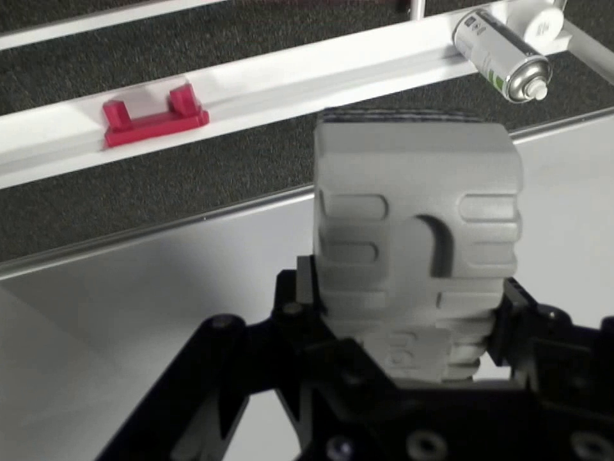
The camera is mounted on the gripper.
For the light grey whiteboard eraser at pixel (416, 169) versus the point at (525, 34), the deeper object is the point at (525, 34).
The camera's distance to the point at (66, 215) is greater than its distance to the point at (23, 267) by 1367 mm.
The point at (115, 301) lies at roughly 512 mm from the camera.
